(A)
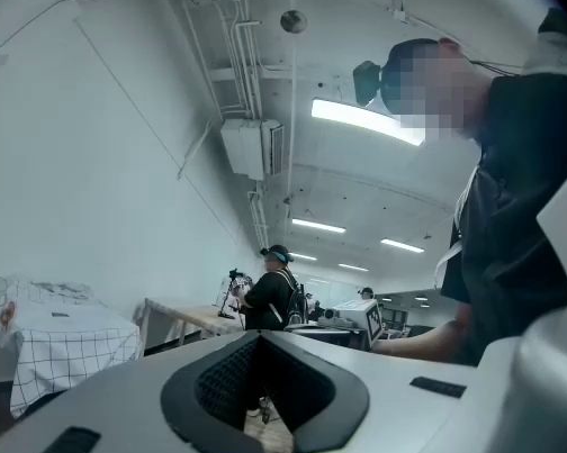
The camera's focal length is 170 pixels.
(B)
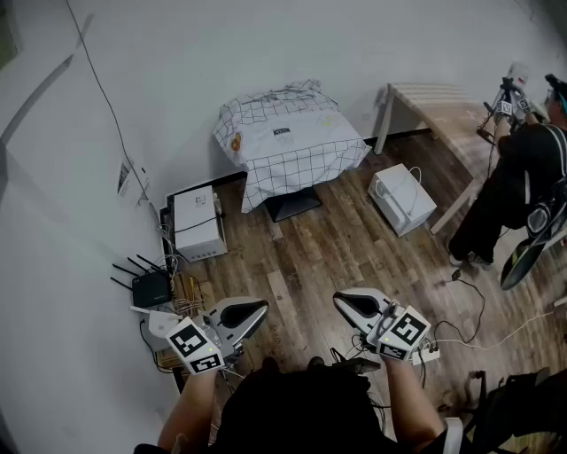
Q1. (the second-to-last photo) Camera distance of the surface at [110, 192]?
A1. 85 cm.

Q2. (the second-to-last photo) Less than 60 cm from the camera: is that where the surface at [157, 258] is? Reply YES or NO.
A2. NO.

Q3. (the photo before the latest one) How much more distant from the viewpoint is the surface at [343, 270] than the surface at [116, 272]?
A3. 478 cm.

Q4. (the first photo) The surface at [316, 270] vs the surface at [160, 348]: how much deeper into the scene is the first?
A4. 429 cm.

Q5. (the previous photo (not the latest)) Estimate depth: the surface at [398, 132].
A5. 147 cm.

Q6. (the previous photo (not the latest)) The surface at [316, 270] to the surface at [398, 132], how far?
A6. 491 cm.

